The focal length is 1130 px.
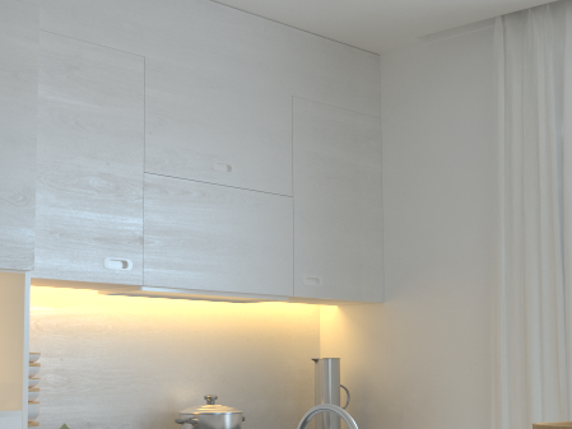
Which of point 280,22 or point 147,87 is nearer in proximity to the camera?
point 147,87

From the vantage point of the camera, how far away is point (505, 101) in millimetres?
4690

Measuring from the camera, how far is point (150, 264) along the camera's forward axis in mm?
4108

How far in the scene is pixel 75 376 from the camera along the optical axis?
4.28 metres

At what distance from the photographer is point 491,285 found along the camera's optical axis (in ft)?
15.4

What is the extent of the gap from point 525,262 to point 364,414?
3.60ft

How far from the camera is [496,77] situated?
4709 mm

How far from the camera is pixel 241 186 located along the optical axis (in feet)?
14.7

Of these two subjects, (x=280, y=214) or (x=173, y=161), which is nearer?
(x=173, y=161)

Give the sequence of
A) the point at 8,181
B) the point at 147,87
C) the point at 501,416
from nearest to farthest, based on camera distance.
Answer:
the point at 8,181
the point at 147,87
the point at 501,416

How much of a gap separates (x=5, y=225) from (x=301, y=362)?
2.10 meters

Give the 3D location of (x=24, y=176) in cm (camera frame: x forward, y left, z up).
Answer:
(351, 81, 12)

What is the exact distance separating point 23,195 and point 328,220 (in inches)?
66.2

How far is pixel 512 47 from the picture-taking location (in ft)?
15.4

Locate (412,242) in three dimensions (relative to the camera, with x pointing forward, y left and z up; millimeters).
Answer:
(5010, -561, -125)

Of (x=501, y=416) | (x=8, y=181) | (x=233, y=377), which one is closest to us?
(x=8, y=181)

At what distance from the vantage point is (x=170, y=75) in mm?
4278

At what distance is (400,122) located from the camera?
5.12 metres

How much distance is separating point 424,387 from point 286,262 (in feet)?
2.80

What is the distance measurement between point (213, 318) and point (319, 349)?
2.28ft

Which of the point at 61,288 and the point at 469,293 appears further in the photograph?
the point at 469,293

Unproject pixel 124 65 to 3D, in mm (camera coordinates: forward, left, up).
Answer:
(4118, 589, 542)

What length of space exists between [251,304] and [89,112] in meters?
1.39
